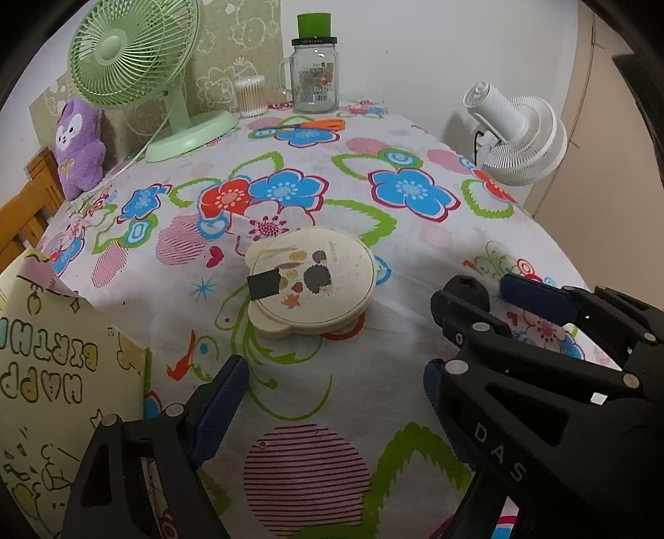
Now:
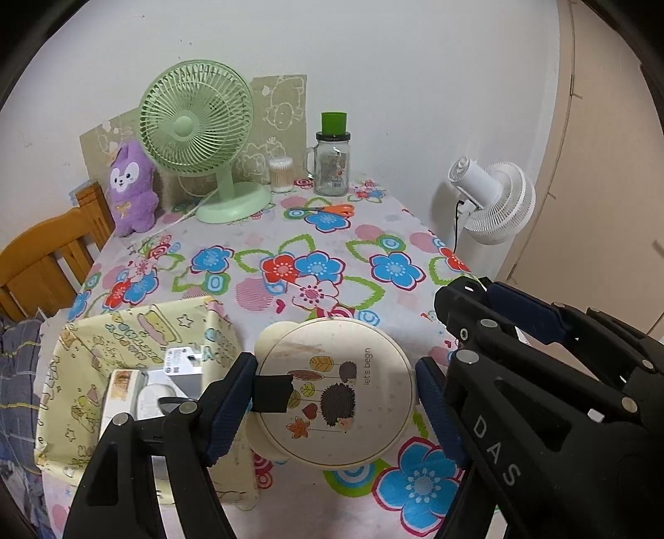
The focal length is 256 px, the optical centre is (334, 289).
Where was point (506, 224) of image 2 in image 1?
[534, 163]
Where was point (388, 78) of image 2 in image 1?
out of view
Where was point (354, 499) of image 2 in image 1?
out of view
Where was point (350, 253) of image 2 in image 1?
[337, 168]
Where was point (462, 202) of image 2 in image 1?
[481, 133]
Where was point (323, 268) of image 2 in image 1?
[292, 190]
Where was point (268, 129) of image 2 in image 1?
[235, 50]
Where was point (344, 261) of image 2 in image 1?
[327, 180]
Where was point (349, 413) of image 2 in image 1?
moved
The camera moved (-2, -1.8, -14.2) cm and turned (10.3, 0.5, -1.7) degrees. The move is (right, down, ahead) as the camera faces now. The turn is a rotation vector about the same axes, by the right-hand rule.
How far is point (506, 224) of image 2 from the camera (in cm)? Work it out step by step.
In image 1: (534, 163)
Lens distortion: too large to triangulate
Estimated depth ≈ 56.7 cm
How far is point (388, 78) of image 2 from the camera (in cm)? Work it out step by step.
In image 1: out of view, so can't triangulate
Estimated depth ≈ 47.6 cm
